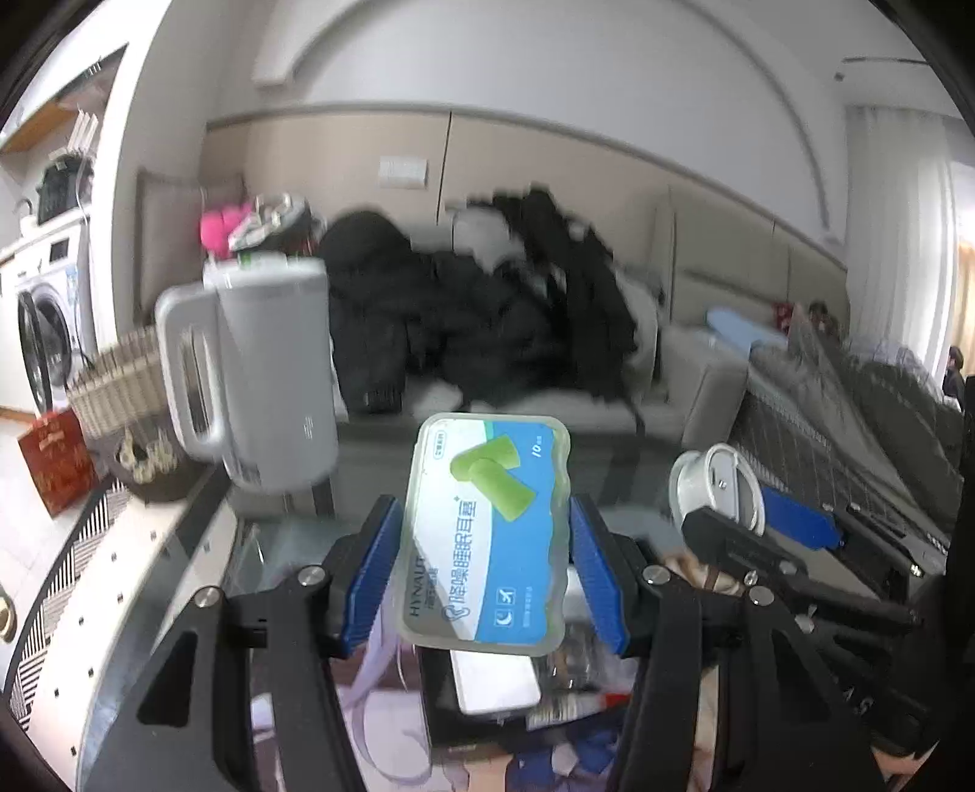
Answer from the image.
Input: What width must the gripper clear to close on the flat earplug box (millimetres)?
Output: 51 millimetres
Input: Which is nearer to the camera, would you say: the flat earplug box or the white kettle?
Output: the flat earplug box
